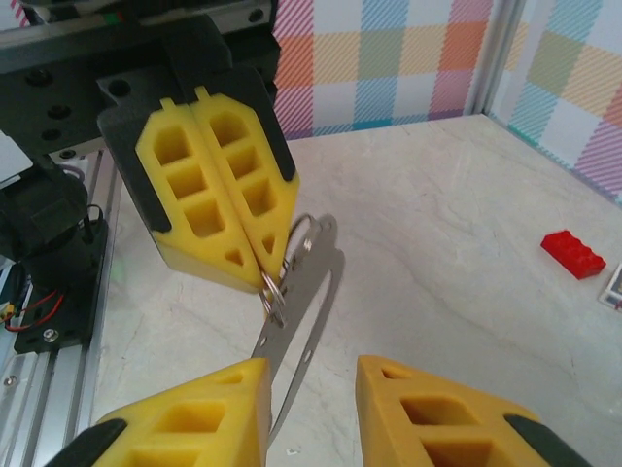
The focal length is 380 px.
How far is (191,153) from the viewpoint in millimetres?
115

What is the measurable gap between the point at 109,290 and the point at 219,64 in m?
0.400

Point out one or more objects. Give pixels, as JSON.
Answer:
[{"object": "thin grey metal oval keyring", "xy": [296, 311]}]

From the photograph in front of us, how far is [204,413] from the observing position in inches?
2.85

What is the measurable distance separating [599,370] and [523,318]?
77 millimetres

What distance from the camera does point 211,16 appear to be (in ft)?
0.424

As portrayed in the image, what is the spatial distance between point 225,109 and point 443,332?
356mm

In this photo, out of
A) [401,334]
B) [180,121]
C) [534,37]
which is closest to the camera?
[180,121]

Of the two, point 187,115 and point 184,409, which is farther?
point 187,115

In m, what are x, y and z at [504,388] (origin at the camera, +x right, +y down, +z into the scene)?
(0.184, 0.143, 0.352)

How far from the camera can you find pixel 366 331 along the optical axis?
1.313 ft

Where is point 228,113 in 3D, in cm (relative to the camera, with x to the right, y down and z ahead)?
(-2.4, -3.8, 11.9)

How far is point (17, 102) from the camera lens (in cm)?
10.7

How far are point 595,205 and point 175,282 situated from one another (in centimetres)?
59.7

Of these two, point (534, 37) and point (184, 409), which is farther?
point (534, 37)

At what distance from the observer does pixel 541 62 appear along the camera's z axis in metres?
0.679

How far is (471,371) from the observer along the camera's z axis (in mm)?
365

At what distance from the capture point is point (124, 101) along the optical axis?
0.359ft
